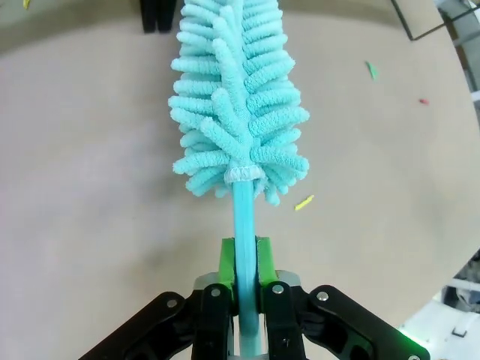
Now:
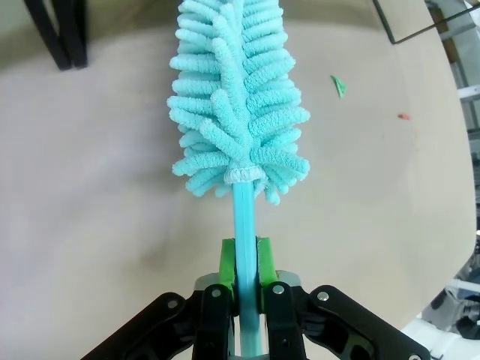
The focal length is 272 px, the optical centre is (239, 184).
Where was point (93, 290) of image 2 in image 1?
[162, 234]
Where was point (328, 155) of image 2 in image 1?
[365, 126]
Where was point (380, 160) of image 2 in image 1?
[406, 135]
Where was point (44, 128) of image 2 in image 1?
[125, 82]
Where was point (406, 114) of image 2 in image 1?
[425, 100]
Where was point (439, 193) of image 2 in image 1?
[456, 173]
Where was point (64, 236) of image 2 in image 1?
[139, 179]
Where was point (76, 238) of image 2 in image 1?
[150, 181]
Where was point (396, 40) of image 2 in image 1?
[414, 37]
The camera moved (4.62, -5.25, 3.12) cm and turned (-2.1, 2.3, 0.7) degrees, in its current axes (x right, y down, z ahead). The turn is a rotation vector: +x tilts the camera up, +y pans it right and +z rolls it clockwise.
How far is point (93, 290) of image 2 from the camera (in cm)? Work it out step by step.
Match in image 1: (162, 234)
Lens distortion: too large to triangulate
Depth by eye ≈ 19.0 cm
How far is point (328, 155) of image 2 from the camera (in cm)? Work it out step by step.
Match in image 1: (365, 126)
Lens distortion: too large to triangulate
Depth by eye ≈ 26.8 cm
